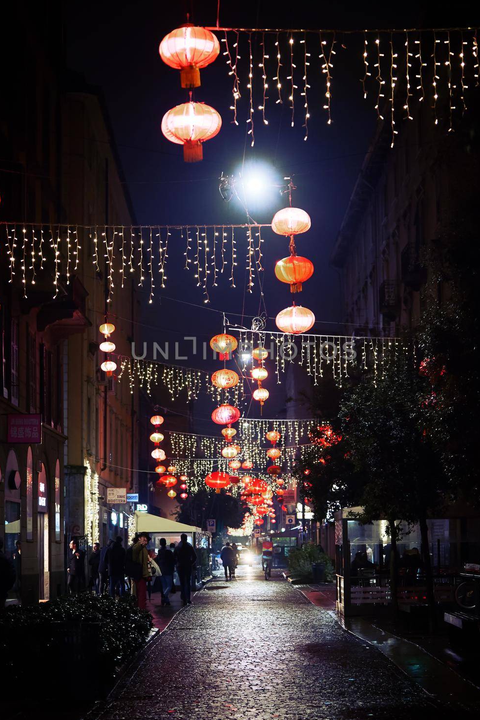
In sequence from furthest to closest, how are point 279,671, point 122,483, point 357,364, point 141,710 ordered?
point 122,483 → point 357,364 → point 279,671 → point 141,710

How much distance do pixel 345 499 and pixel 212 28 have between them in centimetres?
2447

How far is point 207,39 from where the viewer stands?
11.4 metres

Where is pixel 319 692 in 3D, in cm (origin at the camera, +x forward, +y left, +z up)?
(1211, -92, -386)

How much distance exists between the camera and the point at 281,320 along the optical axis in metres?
19.6

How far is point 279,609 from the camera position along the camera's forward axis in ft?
88.5

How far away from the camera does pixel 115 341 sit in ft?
166

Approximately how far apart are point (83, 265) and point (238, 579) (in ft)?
62.0

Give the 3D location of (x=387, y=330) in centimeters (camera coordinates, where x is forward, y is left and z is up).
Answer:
(4360, -620, 124)

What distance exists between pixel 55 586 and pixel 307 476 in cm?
894

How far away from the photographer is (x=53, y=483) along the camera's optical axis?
3110 cm

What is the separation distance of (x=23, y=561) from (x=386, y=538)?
914cm

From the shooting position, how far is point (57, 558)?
31.4 metres

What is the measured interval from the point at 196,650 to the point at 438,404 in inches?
227

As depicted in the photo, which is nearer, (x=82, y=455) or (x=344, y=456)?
(x=344, y=456)

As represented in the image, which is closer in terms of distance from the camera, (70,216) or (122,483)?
(70,216)

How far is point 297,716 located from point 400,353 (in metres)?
12.1

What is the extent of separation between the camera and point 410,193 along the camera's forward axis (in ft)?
129

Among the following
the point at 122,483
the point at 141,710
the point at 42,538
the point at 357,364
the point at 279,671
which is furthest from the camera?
the point at 122,483

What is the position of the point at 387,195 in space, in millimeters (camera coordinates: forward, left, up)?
(44879, -6414, 7122)

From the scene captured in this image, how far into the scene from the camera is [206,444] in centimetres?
6241

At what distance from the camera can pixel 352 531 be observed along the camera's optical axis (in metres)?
27.3
